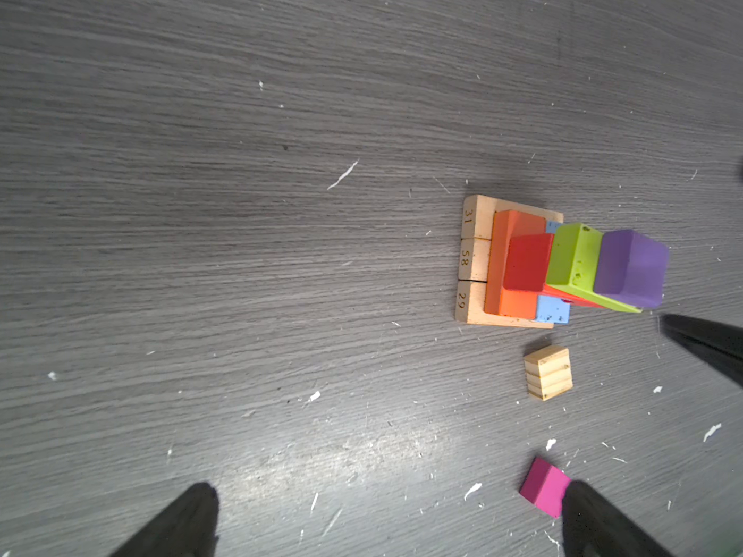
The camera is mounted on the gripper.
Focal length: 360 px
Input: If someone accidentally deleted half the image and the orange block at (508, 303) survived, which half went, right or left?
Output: Left
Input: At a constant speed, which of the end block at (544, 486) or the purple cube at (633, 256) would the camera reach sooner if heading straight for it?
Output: The purple cube
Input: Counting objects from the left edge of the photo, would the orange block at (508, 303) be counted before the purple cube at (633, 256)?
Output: Yes
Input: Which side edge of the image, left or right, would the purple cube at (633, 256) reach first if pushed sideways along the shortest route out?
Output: Right
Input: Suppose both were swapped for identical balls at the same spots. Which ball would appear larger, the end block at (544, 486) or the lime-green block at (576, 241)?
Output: The lime-green block
